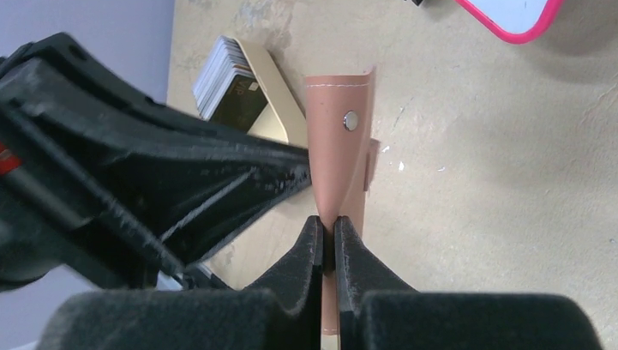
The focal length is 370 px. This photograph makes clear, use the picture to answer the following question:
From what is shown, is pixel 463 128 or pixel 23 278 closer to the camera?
pixel 23 278

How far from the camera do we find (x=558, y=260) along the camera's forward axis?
22.4 cm

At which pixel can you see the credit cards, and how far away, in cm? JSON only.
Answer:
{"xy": [225, 72], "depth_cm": 39.6}

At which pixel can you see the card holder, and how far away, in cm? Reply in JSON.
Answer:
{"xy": [340, 153], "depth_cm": 13.1}

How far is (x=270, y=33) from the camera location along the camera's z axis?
43.4 cm

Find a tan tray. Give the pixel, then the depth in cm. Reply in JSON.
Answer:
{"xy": [273, 98], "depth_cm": 37.2}

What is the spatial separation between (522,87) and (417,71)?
0.084 metres

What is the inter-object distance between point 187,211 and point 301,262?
0.090m

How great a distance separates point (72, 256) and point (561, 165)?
0.261 meters

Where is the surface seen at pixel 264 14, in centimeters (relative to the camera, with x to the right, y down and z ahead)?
(-5.1, -18.7, 44.2)

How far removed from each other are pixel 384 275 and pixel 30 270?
0.147 m

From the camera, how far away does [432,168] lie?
0.289m

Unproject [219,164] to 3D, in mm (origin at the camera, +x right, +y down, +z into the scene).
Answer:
(-38, -4, 163)

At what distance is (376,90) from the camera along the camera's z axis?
1.069 ft

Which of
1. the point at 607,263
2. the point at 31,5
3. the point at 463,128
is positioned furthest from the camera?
the point at 31,5

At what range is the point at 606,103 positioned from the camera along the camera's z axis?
0.205 metres

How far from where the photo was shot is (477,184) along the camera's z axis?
0.262 meters

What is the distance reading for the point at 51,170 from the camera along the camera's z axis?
0.416 ft

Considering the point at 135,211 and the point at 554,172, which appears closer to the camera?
the point at 135,211

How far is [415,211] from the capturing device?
0.301 metres
